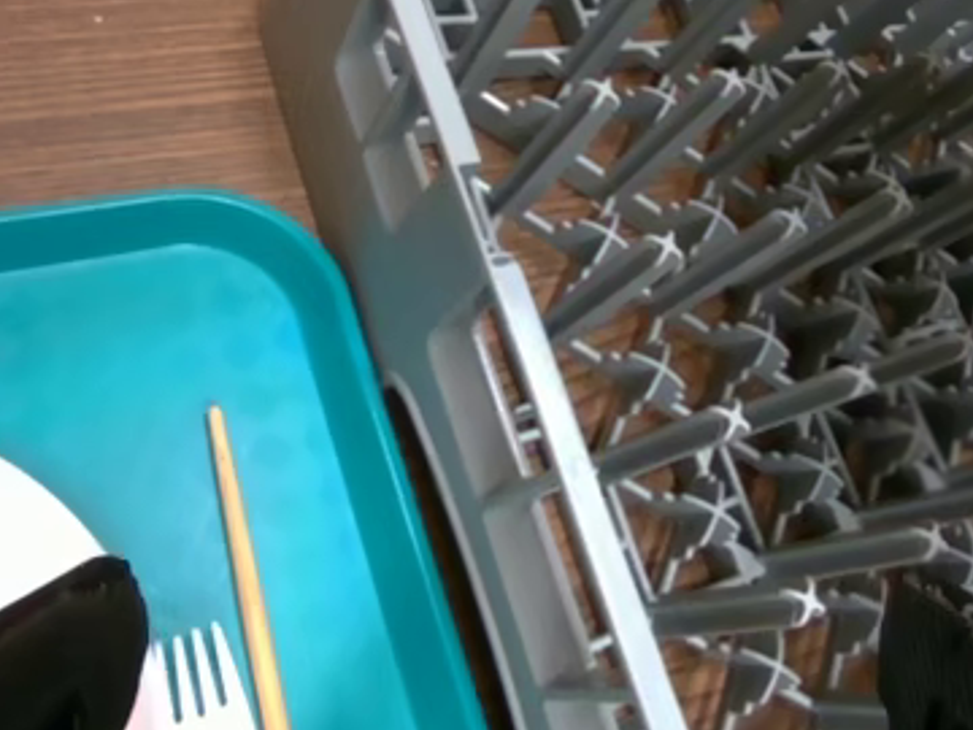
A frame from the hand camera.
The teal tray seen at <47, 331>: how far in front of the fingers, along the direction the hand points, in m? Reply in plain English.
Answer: Only counting the approach direction, the teal tray seen at <47, 331> is forward of the fingertip plane by 0.164 m.
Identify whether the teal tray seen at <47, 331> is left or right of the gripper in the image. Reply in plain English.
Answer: Horizontally, the teal tray seen at <47, 331> is offset from the gripper to the left.
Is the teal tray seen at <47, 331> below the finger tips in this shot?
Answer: No.
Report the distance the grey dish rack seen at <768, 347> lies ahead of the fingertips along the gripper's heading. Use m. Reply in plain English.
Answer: Looking down the gripper's axis, the fingertips are behind the grey dish rack seen at <768, 347> by 0.219 m.
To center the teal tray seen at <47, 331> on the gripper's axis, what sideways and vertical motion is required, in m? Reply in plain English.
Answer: The in-plane displacement from the gripper axis to the teal tray seen at <47, 331> amounts to 0.143 m left and 0.055 m down.
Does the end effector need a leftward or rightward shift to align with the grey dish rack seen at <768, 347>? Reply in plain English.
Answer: To grasp the grey dish rack seen at <768, 347>, the jaws have to slide right.
